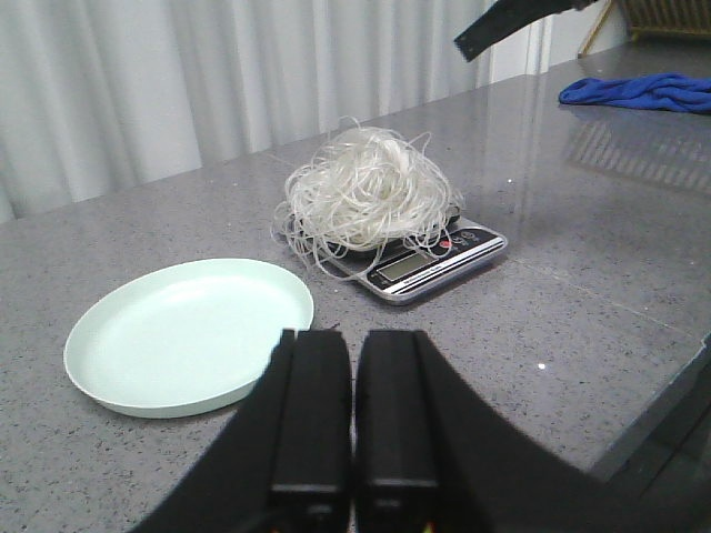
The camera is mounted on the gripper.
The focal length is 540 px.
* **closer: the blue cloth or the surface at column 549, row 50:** the blue cloth
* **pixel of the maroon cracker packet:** not in the image
